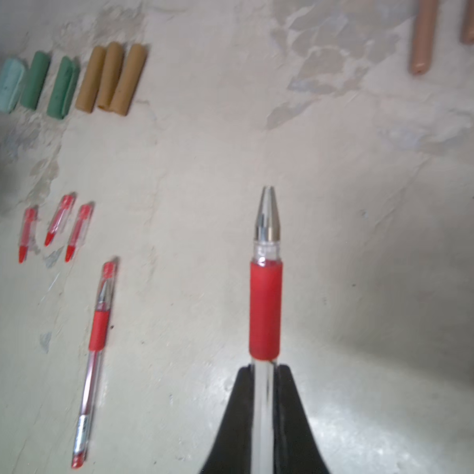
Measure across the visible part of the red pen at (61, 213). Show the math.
Actual size: about 5.3 cm
Edges: (47, 245), (70, 194)
Size in pixels = sqrt((70 - 47)^2 + (245 - 194)^2) = 56 px
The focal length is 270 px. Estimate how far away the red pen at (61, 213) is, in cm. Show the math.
Depth = focal length * actual size / size in pixels = 270 * 5.3 / 56 = 25.6 cm
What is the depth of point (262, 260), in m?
0.08
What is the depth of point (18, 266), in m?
0.27
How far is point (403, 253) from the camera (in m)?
0.15
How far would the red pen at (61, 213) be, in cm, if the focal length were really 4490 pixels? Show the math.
Depth = focal length * actual size / size in pixels = 4490 * 5.3 / 56 = 424.9 cm
